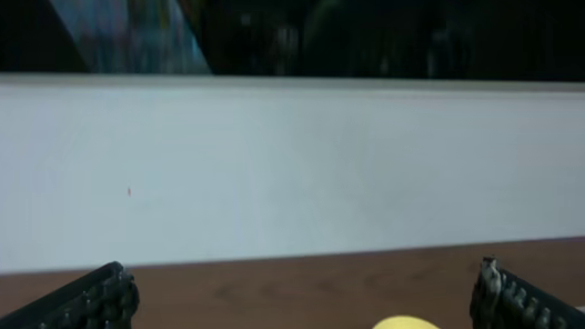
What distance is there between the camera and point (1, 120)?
0.632 m

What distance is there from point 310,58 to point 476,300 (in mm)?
621

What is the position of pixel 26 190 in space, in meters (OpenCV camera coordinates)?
(-0.490, 0.048, 0.680)

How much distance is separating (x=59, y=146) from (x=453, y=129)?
76.2 centimetres

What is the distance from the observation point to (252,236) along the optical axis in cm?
77.4

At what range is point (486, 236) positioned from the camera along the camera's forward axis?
85.5 centimetres

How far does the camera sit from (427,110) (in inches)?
28.36

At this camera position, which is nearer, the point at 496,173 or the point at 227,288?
the point at 227,288

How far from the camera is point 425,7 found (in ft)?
2.166

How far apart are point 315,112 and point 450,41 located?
0.301 meters

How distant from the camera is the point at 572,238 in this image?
0.866 metres

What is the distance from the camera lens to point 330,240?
2.632ft

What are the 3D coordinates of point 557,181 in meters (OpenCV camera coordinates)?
(0.629, 0.041, 0.823)

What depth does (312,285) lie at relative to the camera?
27.71 inches

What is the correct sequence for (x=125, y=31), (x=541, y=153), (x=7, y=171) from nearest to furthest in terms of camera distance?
(x=125, y=31)
(x=7, y=171)
(x=541, y=153)

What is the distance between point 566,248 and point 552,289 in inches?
7.93

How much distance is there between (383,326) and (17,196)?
0.681 metres

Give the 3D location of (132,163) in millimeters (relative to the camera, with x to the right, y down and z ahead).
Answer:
(-299, -1, 687)

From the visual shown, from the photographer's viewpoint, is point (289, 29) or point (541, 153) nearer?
point (289, 29)

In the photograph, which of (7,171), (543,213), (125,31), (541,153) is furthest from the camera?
(543,213)

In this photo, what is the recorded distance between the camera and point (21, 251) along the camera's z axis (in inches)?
28.40

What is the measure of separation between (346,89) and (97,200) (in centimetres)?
52.4
